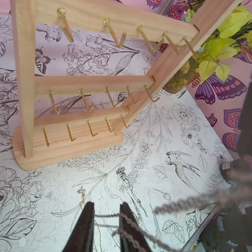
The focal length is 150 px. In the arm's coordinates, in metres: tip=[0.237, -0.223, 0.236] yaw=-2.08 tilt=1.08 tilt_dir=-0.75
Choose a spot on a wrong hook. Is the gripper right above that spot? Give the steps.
Wrong hook: at (113, 33)
Where the gripper would land: (56, 220)
Gap right in the image ≈ -0.011 m (measured parallel to the ground, though from here the point appears right of the landing spot)
Gap up in the image ≈ 0.122 m
Image right, in the arm's axes = (cos(yaw), sin(yaw)) = (cos(-2.08), sin(-2.08)) = (-0.487, -0.873)
Image up, in the arm's axes = (-sin(yaw), cos(yaw)) = (0.873, -0.487)
Move = gap right × image right + gap up × image up = -0.011 × (-0.487, -0.873) + 0.122 × (0.873, -0.487) = (0.112, -0.050) m
Target = tip + move = (0.237, -0.223) + (0.112, -0.050) = (0.349, -0.273) m
Length of the move = √(0.112² + (-0.050)²) = 0.123 m
Lined up (within 0.02 m)? 0.123 ≥ 0.02, so no
